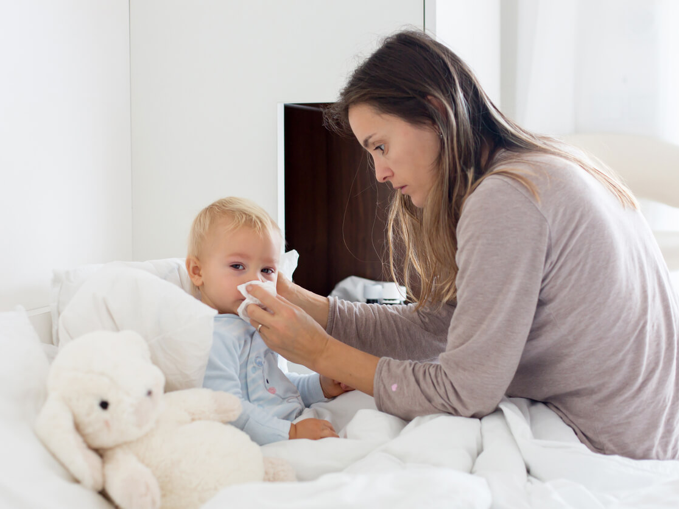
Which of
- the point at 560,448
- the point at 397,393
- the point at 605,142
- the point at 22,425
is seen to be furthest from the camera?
the point at 605,142

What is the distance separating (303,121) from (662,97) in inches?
66.5

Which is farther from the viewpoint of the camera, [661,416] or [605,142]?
[605,142]

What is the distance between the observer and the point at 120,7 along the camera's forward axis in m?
1.85

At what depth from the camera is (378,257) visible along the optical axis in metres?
2.20

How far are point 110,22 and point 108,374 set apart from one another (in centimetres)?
147

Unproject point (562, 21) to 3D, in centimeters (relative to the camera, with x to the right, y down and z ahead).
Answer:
(105, -110, 268)

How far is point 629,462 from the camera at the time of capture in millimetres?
787

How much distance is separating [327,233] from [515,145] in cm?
118

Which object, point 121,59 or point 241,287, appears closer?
point 241,287

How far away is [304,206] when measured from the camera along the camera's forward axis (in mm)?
2094

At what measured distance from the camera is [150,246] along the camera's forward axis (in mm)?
1966

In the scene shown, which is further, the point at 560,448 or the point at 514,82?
the point at 514,82

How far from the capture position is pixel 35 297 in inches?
52.9

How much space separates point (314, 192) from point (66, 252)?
91cm

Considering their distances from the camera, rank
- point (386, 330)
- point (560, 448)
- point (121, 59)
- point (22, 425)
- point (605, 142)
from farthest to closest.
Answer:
point (605, 142), point (121, 59), point (386, 330), point (560, 448), point (22, 425)

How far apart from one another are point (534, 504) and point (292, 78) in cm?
157

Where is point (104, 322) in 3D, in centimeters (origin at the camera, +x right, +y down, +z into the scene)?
(-34, 10, 83)

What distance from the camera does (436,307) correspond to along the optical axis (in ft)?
4.22

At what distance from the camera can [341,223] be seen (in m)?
2.21

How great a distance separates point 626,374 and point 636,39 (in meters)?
2.23

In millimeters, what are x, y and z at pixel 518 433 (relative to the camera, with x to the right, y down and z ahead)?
(268, 268, 856)

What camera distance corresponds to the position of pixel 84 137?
62.4 inches
